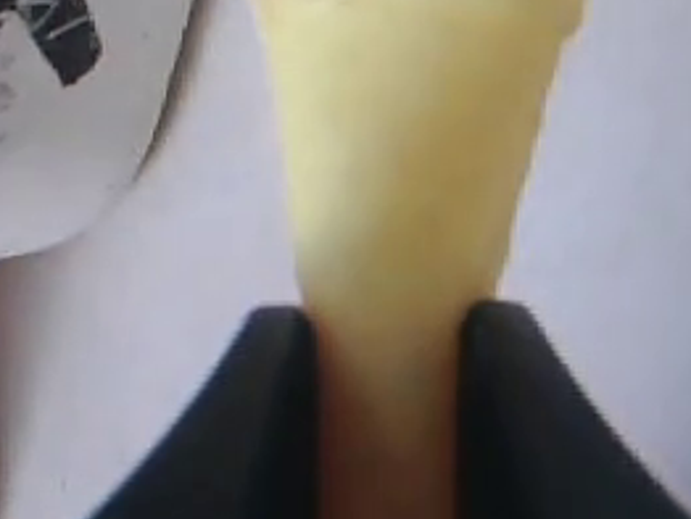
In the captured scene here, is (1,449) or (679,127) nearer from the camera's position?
(679,127)

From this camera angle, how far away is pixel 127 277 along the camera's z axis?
0.300 metres

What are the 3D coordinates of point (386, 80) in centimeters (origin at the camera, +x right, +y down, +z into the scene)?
(0.3, -1.5, 10.8)

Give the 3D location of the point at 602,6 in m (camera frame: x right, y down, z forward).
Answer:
(0.045, -0.044, 0.223)

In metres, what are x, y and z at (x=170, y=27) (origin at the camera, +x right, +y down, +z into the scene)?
(-0.037, -0.049, 0.271)

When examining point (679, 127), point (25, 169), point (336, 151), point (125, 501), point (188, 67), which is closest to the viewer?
point (125, 501)

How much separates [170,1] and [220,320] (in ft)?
0.227

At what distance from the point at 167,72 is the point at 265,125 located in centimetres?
2.5

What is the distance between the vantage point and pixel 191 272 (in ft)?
0.947

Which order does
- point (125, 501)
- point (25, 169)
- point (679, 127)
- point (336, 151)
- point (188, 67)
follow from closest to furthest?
point (125, 501), point (336, 151), point (679, 127), point (25, 169), point (188, 67)

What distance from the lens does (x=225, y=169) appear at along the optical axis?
0.281 meters

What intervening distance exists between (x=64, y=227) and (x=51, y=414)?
0.168 ft

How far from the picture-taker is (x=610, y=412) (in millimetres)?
230

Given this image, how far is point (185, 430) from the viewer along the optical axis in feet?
0.311

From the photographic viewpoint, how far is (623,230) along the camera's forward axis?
0.225 m

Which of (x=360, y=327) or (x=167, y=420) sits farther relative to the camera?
(x=167, y=420)

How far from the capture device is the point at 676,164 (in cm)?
21.8

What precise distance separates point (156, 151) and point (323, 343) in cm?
18.9

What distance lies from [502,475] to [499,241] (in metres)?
0.029

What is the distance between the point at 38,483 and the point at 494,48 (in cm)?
23.8

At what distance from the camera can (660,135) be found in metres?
0.219

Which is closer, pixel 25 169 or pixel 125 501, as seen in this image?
pixel 125 501

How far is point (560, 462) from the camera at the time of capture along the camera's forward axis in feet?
0.298
